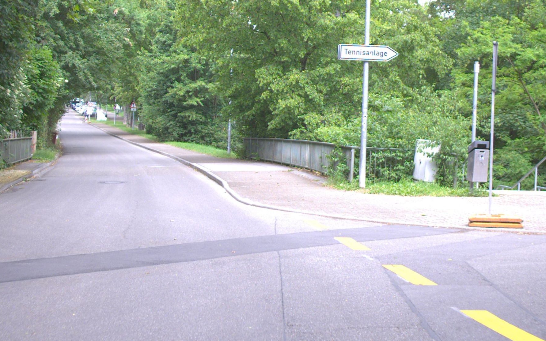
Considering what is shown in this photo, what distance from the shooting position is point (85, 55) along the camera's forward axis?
2149 inches

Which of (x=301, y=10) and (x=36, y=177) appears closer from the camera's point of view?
(x=36, y=177)

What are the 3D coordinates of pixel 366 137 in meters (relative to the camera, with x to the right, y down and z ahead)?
(2.37, -0.82, 26.53)

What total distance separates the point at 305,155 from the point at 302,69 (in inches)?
208

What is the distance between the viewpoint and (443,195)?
72.9ft

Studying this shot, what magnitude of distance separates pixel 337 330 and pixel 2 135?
78.6 ft

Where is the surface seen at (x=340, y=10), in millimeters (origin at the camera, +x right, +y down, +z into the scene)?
(2820, -6583, 43526)

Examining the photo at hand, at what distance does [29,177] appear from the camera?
2942 centimetres

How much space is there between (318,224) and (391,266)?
489cm

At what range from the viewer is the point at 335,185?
85.4 feet

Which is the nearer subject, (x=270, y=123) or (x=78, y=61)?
(x=270, y=123)

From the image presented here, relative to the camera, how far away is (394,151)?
26.0 meters

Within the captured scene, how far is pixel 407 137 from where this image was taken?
86.1 feet

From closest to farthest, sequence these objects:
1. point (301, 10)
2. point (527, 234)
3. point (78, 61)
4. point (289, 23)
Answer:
point (527, 234) → point (301, 10) → point (289, 23) → point (78, 61)

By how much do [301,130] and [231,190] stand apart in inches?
540

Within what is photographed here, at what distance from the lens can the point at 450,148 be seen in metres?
25.1

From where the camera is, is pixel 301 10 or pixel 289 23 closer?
pixel 301 10

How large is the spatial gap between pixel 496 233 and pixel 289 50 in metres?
30.7

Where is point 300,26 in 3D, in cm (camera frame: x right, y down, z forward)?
(105, -547, 4010)

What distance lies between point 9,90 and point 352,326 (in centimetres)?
2203

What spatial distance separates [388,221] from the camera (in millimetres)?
17758

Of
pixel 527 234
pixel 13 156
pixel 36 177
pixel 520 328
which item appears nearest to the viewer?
pixel 520 328

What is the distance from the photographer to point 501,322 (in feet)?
28.9
